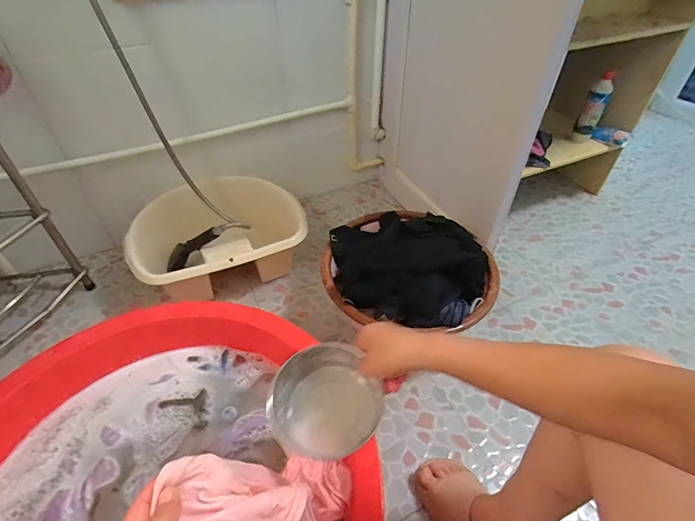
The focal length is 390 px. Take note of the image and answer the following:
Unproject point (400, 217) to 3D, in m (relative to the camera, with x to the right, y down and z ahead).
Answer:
(0.142, -0.116, 1.031)

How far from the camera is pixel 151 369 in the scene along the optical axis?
2.566 feet

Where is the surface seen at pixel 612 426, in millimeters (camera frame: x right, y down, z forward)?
(218, 137, 317)

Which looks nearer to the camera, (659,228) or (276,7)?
(276,7)

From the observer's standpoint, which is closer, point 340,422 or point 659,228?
point 340,422

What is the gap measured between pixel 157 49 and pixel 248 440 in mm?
876

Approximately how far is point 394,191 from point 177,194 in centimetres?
69.5

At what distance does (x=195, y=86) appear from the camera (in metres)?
0.98

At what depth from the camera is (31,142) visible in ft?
2.99

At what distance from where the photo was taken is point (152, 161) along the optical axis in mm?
1055

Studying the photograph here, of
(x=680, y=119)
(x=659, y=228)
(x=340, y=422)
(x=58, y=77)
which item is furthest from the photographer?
(x=680, y=119)

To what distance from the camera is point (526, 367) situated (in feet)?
1.16

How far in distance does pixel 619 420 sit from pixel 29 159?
121.0 centimetres

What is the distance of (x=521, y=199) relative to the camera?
1.34 metres

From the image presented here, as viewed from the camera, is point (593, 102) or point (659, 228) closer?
point (593, 102)

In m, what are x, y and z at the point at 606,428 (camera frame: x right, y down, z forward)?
(0.216, 0.140, 0.321)

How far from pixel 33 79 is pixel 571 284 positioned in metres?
1.44

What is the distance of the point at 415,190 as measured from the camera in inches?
49.01

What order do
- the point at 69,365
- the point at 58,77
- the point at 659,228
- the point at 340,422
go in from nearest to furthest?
the point at 340,422, the point at 69,365, the point at 58,77, the point at 659,228

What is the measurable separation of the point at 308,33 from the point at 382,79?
0.818 feet

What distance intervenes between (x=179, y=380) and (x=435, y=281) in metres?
0.55

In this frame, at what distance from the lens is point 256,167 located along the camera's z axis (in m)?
1.20

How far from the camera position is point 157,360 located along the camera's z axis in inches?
31.38
